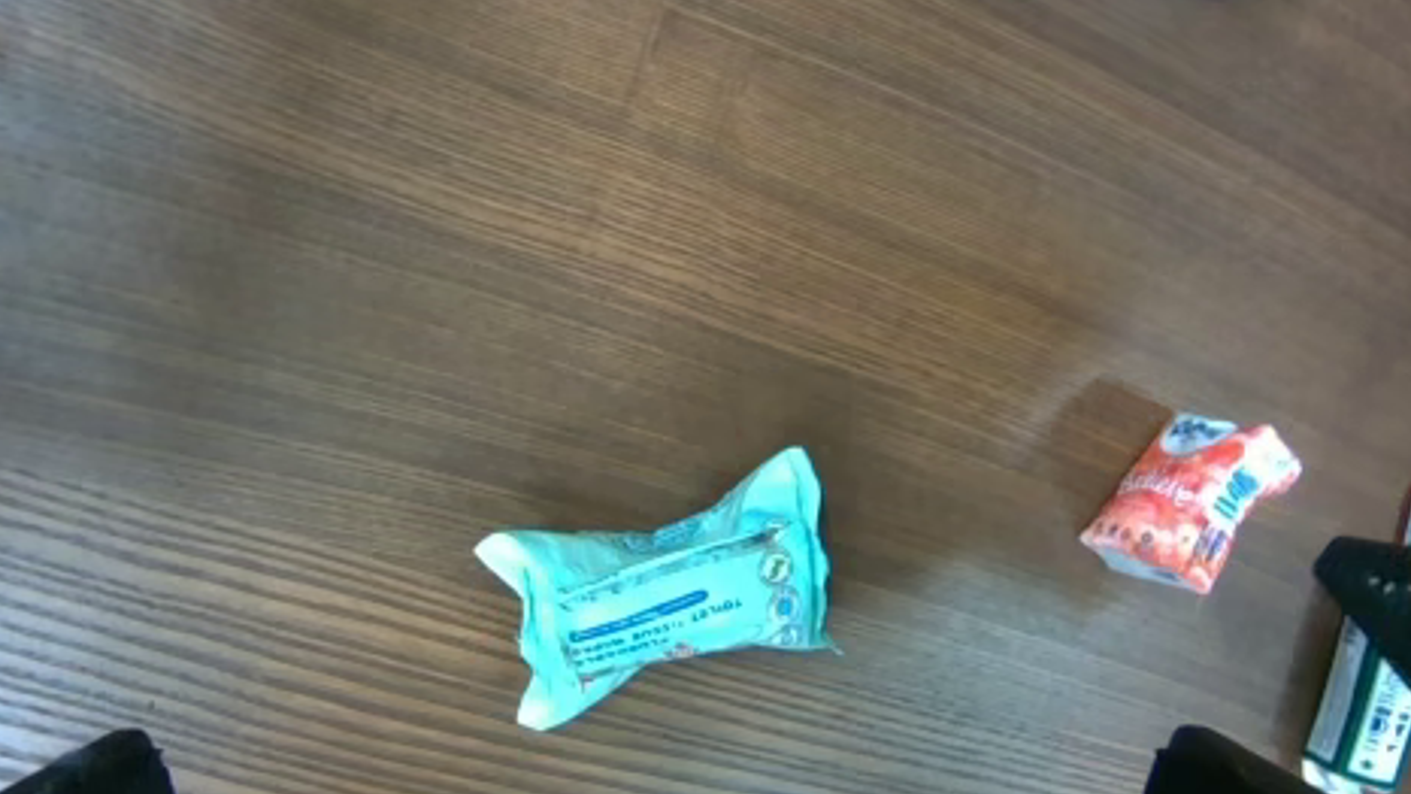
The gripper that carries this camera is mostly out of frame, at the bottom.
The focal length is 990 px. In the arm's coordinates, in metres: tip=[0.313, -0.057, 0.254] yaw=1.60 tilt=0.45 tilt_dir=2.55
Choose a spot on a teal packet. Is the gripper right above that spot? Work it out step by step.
Teal packet: pixel (700, 586)
Going straight down, the gripper lands at: (462, 458)
Error right in the picture ~ 0.077 m
Error up in the picture ~ -0.040 m
Picture right, in the arm's axes = (cos(yaw), sin(yaw)) = (cos(1.60), sin(1.60)) = (-0.029, 1.000)
Picture up, in the arm's axes = (-sin(yaw), cos(yaw)) = (-1.000, -0.029)
Move = error right * picture right + error up * picture up = 0.077 * (-0.029, 1.000) + (-0.040) * (-1.000, -0.029) = (0.038, 0.078) m
New position = tip + move = (0.313, -0.057) + (0.038, 0.078) = (0.351, 0.021) m
Length of the move = sqrt(0.038**2 + 0.078**2) = 0.087 m
Lined up (within 0.02 m)? 0.087 >= 0.02, so no
